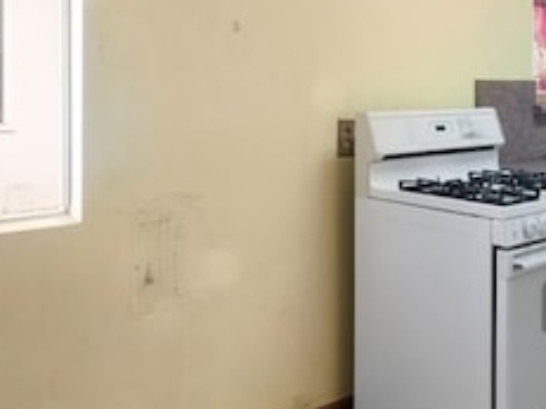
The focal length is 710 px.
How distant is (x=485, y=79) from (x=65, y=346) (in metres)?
2.00

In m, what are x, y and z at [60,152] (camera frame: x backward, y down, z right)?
(-2.09, -0.16, -0.61)

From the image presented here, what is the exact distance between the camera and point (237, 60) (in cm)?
227

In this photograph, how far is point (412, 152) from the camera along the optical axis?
2501mm

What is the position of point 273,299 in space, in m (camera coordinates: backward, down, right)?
(-2.47, 0.31, 0.01)

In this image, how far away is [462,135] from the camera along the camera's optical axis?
2.70 metres

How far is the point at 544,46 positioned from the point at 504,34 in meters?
0.57

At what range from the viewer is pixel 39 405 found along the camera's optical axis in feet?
6.74

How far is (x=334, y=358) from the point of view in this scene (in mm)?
2664

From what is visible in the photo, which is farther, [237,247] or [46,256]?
[237,247]

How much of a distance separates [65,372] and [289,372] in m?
0.80

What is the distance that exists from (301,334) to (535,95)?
1623mm

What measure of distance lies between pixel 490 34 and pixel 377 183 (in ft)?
3.44

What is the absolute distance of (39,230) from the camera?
6.50 ft

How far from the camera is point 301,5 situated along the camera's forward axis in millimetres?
2376

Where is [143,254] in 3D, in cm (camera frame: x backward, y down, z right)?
(-217, 14, -38)

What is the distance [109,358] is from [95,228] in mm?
384

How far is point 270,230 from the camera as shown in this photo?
2429mm

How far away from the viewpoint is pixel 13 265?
1957 mm
